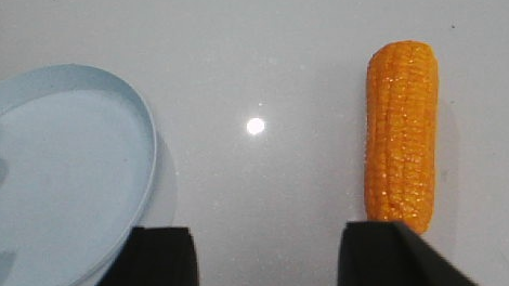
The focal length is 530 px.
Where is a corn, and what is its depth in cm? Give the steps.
Position in the image: (402, 72)
Edge pixels: (367, 135), (434, 137)
Size in pixels = √((434 − 367)² + (137 − 135)²) = 67 px
True size ≈ 3.8 cm
Distance from the camera = focal length × true size ÷ size in pixels = 530 × 3.8 ÷ 67 = 30.1 cm
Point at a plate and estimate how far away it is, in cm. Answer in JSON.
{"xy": [16, 219], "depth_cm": 37.4}
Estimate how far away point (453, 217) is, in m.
0.316
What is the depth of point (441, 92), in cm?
36.0
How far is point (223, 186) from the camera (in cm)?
35.7
